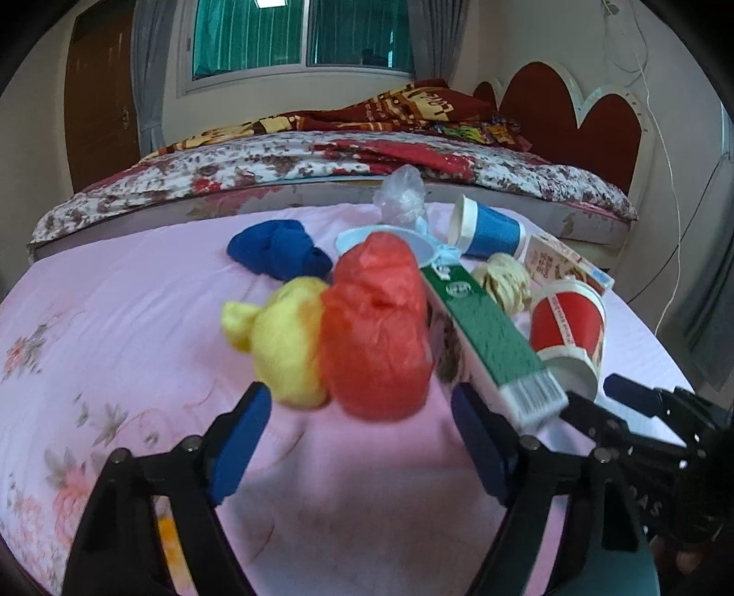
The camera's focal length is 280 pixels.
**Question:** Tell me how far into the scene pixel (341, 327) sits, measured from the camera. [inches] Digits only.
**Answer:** 5.2

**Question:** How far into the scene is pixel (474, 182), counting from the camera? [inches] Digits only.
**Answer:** 19.3

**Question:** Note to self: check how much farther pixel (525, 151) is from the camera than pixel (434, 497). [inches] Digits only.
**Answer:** 37.9

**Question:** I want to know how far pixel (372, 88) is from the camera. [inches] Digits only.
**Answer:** 56.3

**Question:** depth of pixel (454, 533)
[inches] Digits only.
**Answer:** 4.1

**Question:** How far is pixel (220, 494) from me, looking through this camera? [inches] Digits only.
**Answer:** 2.5

